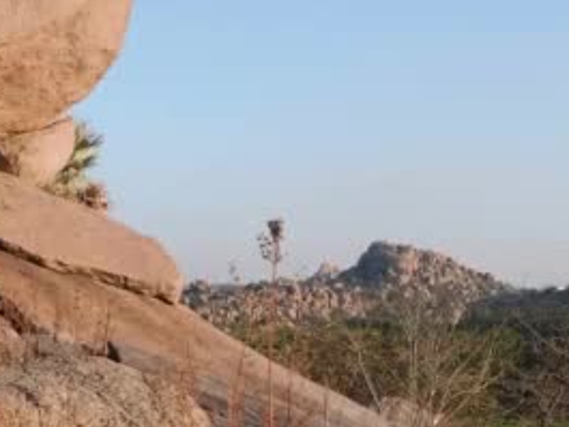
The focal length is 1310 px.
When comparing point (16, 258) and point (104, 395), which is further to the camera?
point (16, 258)

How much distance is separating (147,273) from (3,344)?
3.20 m

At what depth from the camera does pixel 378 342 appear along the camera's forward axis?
1008 centimetres

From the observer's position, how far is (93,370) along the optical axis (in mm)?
3949

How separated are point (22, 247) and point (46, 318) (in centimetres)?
87

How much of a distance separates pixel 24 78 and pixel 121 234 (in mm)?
1151

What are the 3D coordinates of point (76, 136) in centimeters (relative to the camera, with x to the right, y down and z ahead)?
(-163, -60, 1052)

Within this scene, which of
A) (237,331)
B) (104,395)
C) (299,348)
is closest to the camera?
(104,395)

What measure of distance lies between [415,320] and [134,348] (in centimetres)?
334

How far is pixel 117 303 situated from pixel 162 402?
404 cm

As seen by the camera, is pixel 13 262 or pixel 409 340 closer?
pixel 13 262

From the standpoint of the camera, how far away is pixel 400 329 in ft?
32.8

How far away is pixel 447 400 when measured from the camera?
29.5 ft

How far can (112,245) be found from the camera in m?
8.21

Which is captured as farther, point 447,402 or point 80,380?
point 447,402

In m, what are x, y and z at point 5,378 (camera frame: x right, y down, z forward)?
(-0.79, 0.47, 3.79)

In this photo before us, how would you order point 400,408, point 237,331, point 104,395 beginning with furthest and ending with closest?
point 400,408, point 237,331, point 104,395

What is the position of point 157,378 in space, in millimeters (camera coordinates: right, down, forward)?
(-391, 512, 4091)

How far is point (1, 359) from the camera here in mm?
4680

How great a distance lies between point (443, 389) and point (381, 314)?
5.42 feet

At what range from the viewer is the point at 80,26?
7962 millimetres

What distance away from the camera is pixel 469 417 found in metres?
9.36

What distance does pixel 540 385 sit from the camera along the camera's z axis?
8873mm
